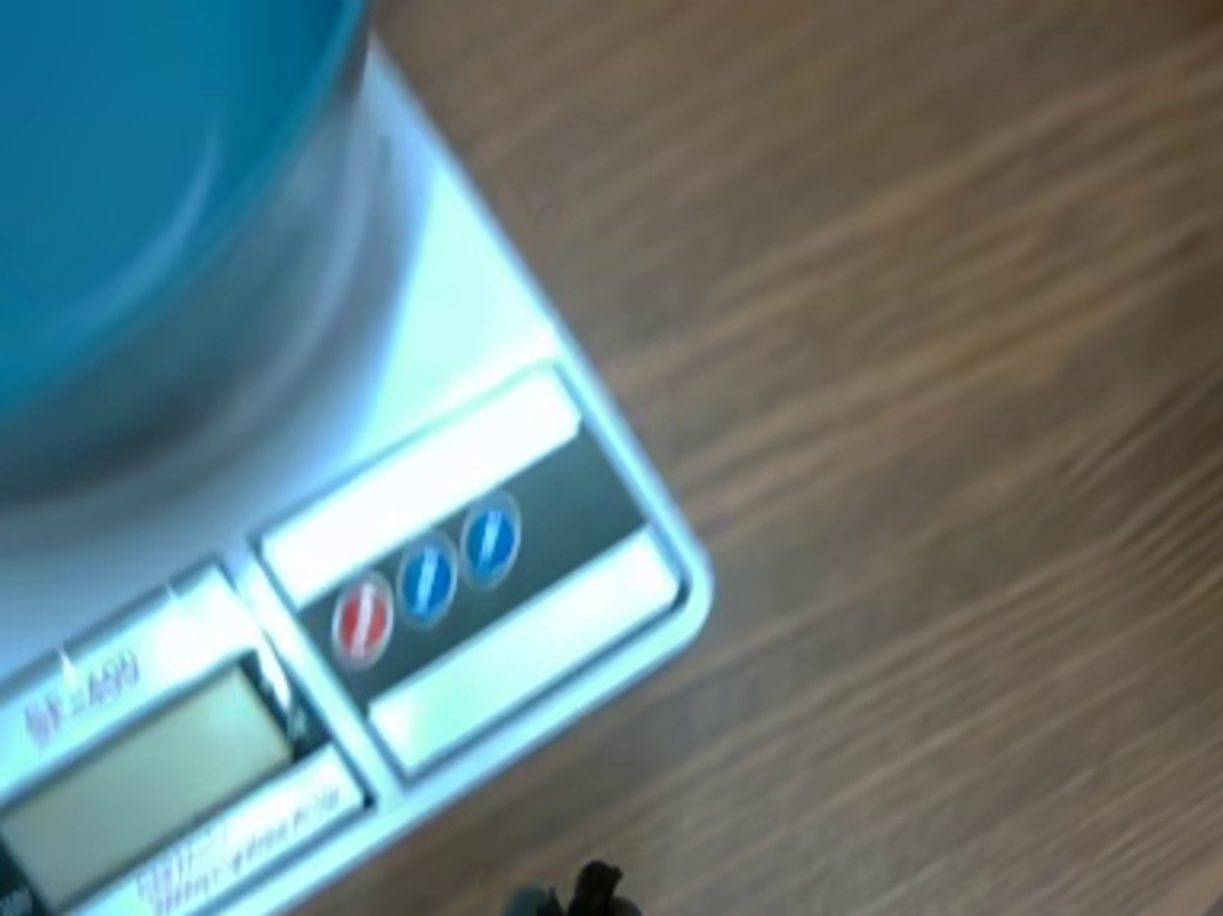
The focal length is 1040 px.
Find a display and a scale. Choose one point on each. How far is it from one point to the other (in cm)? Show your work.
Display: pixel (151, 783), depth ≈ 19.0 cm
Scale: pixel (180, 671), depth ≈ 19.1 cm
Offset across the image ≈ 2.1 cm
Depth offset = 19.1 - 19.0 = 0.1 cm
Straight-line distance = √(offset across the image² + depth offset²) = √(2.1² + 0.1²) = 2.1 cm
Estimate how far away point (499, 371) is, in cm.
20.2
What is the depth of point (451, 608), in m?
0.199
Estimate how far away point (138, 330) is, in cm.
12.4
